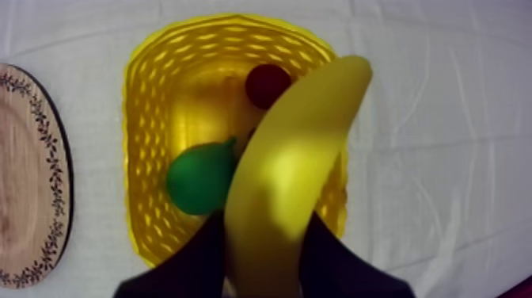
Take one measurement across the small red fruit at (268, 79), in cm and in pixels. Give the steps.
True size: about 4.6 cm
Edge pixels: (250, 100), (280, 67)
Size in the image = sqrt((280 - 250)^2 + (100 - 67)^2) = 45 px
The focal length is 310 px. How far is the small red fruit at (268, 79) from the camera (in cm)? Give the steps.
Depth = focal length * true size / size in the image = 310 * 4.6 / 45 = 31.7 cm
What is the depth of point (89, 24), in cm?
29.5
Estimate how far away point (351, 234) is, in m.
0.351
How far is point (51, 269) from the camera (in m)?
0.283
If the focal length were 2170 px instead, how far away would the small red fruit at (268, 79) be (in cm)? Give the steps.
Depth = focal length * true size / size in the image = 2170 * 4.6 / 45 = 221.8 cm
